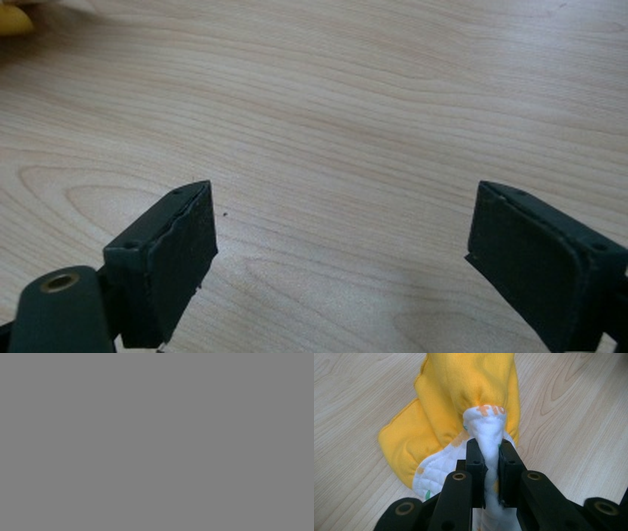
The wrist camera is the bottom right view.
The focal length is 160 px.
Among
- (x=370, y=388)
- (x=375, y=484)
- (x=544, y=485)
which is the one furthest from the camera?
(x=370, y=388)

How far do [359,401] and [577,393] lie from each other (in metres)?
0.295

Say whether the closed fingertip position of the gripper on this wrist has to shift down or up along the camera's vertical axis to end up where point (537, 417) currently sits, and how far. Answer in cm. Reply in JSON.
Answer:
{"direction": "up", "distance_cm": 4.0}

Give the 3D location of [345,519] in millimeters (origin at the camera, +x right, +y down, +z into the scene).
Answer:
(-137, 84, 174)

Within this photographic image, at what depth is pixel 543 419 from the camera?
212 millimetres

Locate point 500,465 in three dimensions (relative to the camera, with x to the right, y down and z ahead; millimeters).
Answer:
(16, 13, 87)

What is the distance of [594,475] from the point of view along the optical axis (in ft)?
0.647

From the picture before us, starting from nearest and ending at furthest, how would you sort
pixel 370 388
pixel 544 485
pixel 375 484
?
pixel 544 485
pixel 375 484
pixel 370 388

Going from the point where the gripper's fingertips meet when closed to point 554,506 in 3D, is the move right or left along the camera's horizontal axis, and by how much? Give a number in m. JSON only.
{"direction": "right", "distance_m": 0.019}

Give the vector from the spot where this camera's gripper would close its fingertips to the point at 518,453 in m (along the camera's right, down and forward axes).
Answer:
(0.049, 0.007, 0.086)

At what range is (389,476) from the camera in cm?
18.6

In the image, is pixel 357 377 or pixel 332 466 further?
pixel 357 377

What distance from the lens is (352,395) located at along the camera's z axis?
0.685ft

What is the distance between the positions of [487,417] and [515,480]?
1.42 inches

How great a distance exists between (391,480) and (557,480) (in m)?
0.198

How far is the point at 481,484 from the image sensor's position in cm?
8.2

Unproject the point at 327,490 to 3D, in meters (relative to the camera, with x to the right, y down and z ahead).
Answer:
(-0.162, 0.055, 0.180)

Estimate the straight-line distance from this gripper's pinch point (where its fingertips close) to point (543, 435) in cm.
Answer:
12.6

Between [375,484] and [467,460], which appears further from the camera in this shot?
[375,484]

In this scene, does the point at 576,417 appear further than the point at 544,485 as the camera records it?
Yes

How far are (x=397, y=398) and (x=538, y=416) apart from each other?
0.188 m

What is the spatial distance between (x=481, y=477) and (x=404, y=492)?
13.7cm

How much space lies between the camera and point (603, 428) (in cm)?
21.2

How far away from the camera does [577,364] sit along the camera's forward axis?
9.24 inches

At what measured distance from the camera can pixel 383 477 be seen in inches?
7.32

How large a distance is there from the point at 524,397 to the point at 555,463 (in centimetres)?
9.5

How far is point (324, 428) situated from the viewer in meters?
0.197
